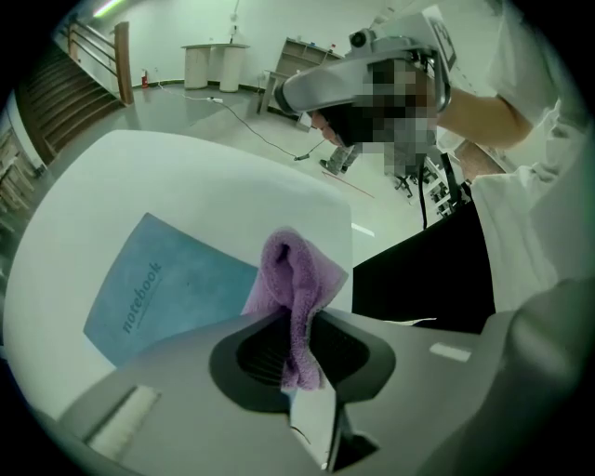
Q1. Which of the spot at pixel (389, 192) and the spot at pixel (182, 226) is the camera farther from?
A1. spot at pixel (389, 192)

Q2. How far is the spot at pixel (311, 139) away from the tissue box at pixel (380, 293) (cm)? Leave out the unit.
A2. No tissue box in this image

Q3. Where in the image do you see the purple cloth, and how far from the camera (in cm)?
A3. (296, 274), 9.6 cm

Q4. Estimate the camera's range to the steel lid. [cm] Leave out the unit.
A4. Steel lid not visible

